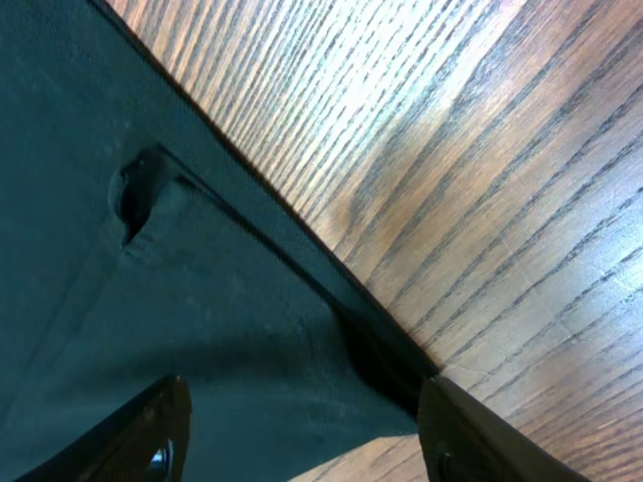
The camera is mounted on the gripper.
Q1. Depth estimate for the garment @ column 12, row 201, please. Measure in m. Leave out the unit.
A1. 0.204

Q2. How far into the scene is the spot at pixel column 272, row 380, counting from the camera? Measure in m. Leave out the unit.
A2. 0.189

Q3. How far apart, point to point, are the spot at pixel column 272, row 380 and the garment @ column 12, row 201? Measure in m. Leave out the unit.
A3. 0.153

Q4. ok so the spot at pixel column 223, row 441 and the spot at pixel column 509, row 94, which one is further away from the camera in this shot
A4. spot at pixel column 223, row 441

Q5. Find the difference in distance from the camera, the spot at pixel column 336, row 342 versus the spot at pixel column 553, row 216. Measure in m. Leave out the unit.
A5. 0.041

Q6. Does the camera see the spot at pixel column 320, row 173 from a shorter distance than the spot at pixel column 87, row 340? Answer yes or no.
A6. yes

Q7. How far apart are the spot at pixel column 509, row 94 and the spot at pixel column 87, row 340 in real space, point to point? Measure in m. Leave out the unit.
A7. 0.230

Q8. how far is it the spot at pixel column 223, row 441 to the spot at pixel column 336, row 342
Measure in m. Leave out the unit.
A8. 0.099

